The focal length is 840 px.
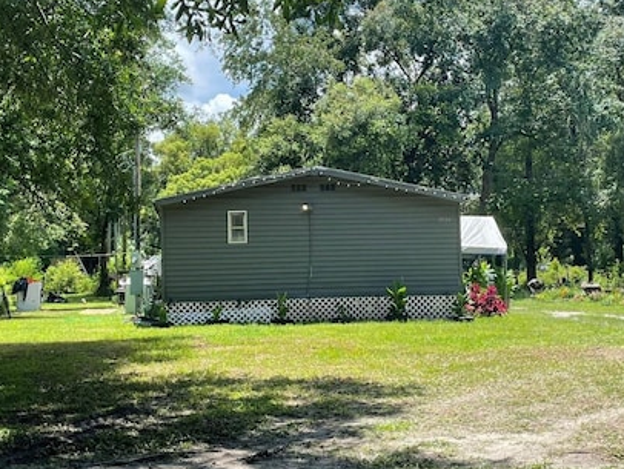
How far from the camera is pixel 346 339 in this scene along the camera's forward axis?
14.8 m

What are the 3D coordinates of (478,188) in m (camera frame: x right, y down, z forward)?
(7.56, -2.09, 37.94)

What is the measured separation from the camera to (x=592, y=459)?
552 centimetres

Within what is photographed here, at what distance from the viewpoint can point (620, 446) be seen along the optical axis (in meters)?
5.87

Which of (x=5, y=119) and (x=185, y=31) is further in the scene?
(x=5, y=119)

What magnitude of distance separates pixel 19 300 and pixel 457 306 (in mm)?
14892

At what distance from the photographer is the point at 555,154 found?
36.1m

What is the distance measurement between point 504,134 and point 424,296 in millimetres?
16507

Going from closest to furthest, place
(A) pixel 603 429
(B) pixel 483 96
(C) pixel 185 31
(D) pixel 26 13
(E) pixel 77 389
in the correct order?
(C) pixel 185 31
(A) pixel 603 429
(D) pixel 26 13
(E) pixel 77 389
(B) pixel 483 96

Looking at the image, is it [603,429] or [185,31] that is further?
[603,429]

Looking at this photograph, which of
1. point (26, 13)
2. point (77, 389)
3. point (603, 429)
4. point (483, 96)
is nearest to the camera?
point (603, 429)

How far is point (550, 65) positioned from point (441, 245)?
16846 mm

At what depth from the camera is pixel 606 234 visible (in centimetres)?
4720

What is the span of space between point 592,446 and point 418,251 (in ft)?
45.8

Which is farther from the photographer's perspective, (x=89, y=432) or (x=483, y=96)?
(x=483, y=96)

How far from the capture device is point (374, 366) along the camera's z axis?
10.9 meters

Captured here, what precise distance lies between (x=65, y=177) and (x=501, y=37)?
26408 millimetres

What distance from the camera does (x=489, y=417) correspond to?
713 cm

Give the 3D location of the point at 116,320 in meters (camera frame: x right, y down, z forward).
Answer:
(-4.84, 2.12, 21.12)

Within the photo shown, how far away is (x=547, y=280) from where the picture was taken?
3646 cm

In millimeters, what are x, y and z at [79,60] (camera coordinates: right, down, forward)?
(-2447, -1827, 8834)

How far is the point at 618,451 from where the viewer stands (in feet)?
18.8

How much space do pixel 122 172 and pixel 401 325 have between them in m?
8.96
